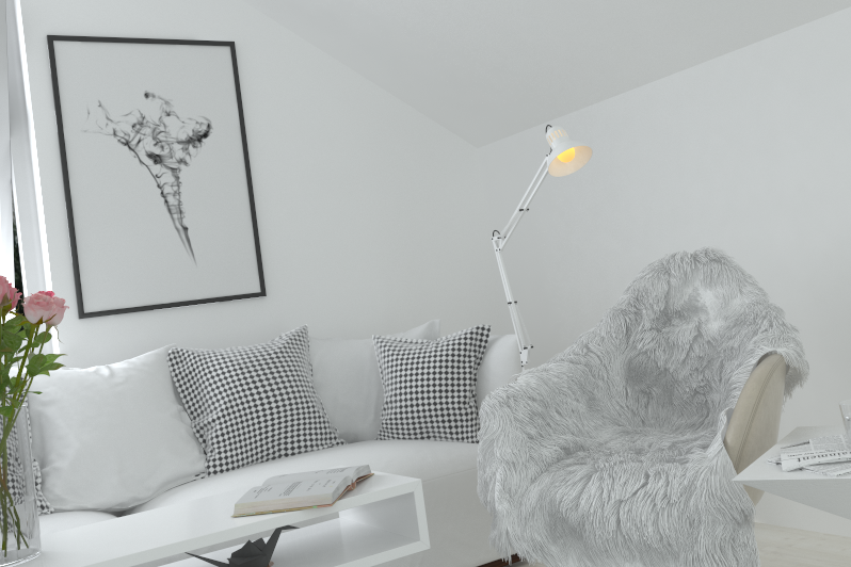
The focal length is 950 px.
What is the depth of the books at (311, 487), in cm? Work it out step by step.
Edges: (248, 490), (370, 475)
Physical size ~ 28.9 cm
Size in pixels = sqrt((370 - 248)**2 + (490 - 475)**2) = 123 px
Depth = focal length * physical size / size in pixels = 950 * 28.9 / 123 = 223.2 cm
